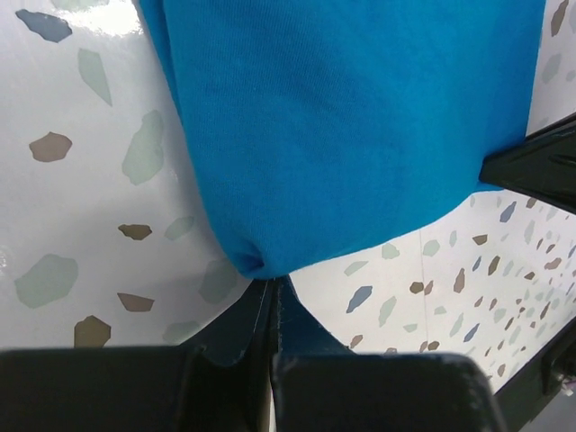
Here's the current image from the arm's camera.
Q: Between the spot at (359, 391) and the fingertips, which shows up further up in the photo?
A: the fingertips
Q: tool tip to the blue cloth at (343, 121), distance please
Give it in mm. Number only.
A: 69
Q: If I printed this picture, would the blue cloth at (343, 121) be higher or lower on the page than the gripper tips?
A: higher
